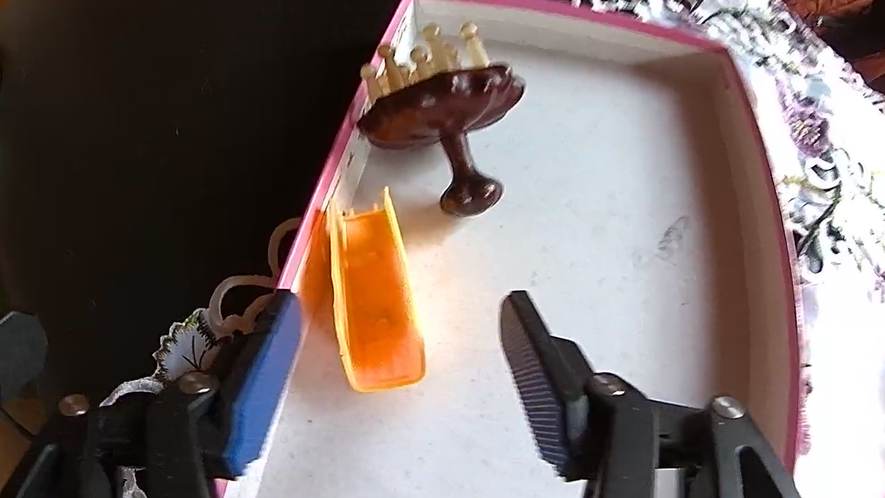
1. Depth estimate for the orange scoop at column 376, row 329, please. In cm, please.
13.2 centimeters
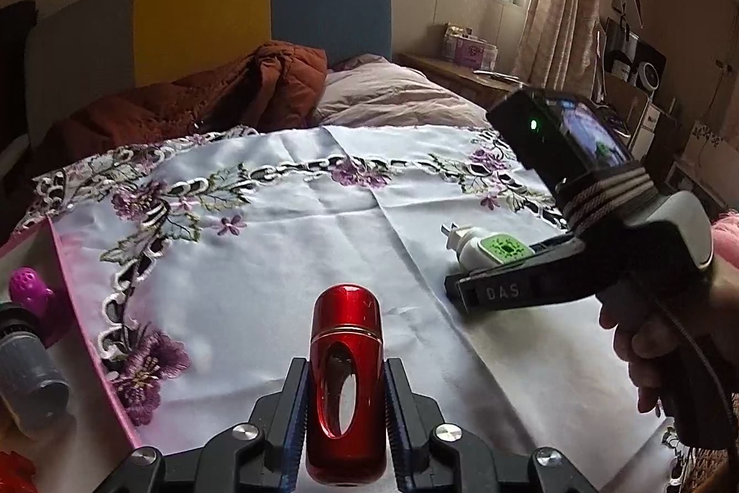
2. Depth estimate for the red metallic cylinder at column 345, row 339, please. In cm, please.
10.9 centimeters
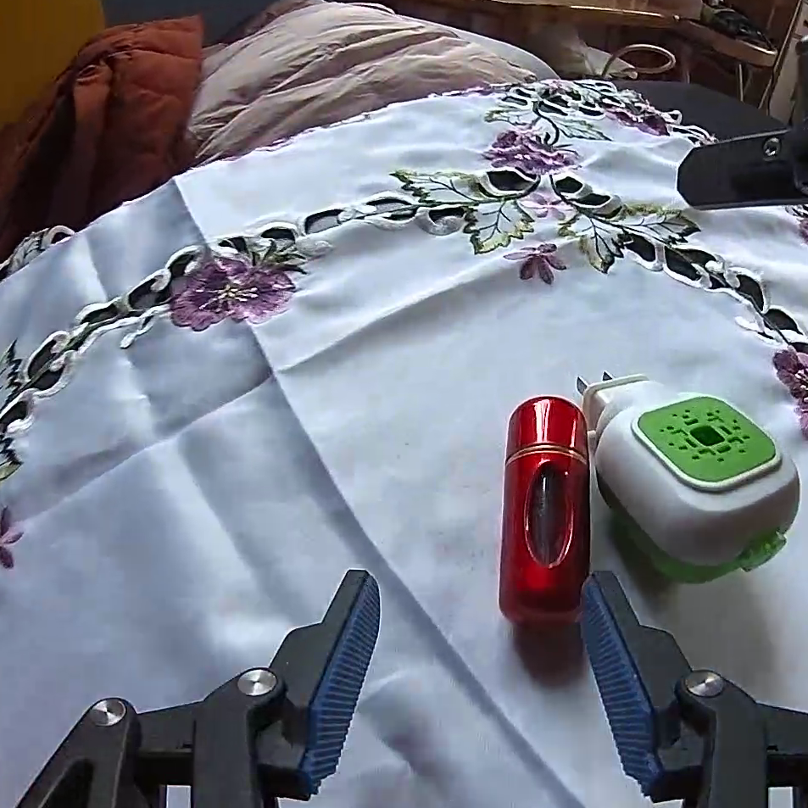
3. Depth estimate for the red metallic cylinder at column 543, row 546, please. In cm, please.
13.7 centimeters
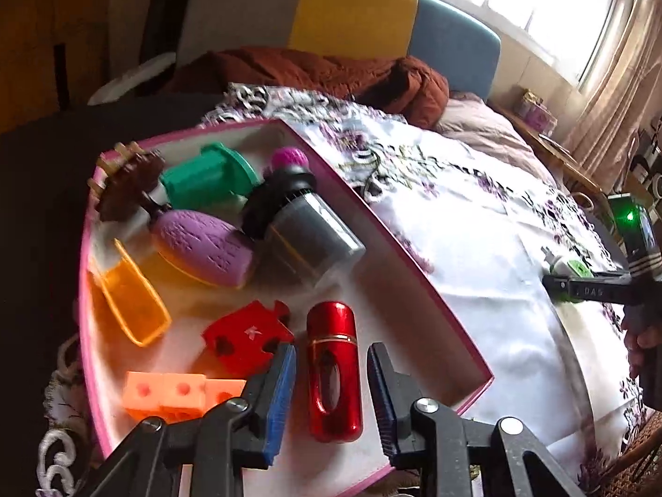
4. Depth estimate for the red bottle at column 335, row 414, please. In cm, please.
11.4 centimeters
